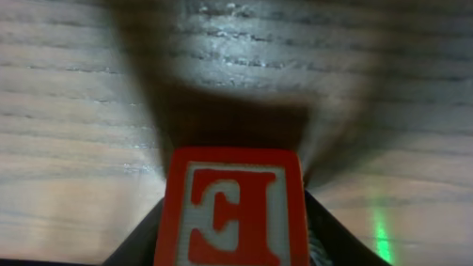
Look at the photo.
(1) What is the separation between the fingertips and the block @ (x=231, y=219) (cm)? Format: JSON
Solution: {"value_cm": 3.3}
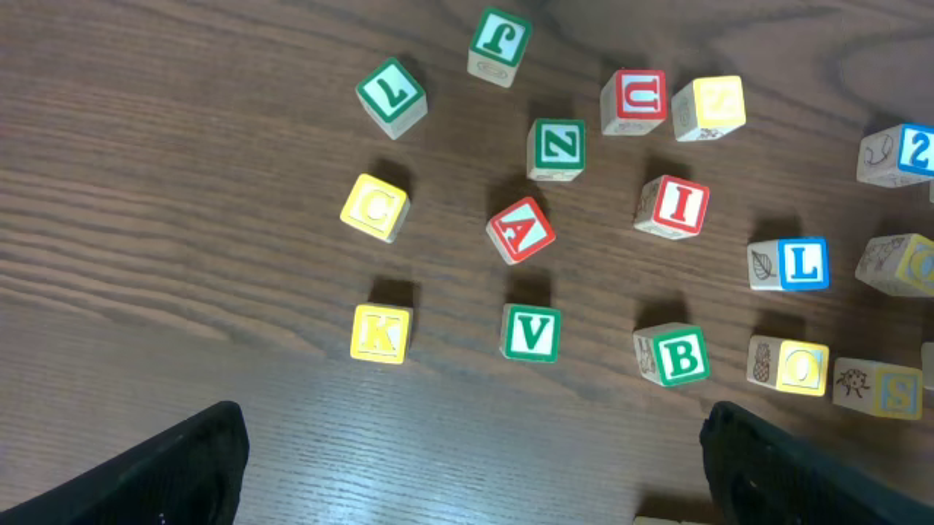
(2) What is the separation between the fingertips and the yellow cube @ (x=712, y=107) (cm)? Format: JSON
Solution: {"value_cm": 26.7}
